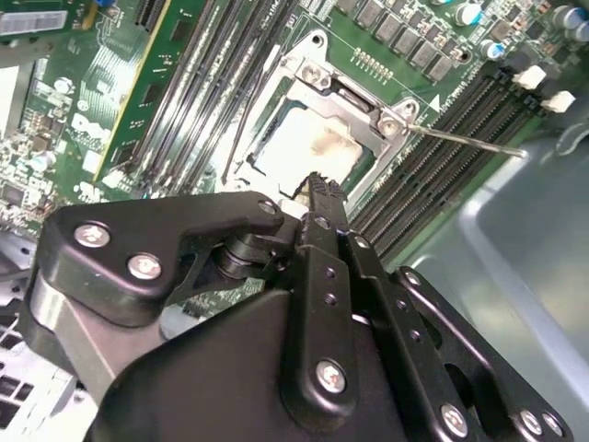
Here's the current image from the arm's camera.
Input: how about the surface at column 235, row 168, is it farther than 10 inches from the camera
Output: no
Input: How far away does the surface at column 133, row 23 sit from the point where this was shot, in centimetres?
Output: The camera is 16.2 centimetres from the surface at column 133, row 23.
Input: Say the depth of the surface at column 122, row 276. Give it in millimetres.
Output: Roughly 64 millimetres from the viewpoint.
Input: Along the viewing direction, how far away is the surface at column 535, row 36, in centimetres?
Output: Somewhere near 16.3 centimetres.
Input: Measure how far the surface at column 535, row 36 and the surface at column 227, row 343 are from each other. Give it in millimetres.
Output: They're about 188 millimetres apart.
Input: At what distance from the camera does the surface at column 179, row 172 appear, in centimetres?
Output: Looks like 19.7 centimetres.
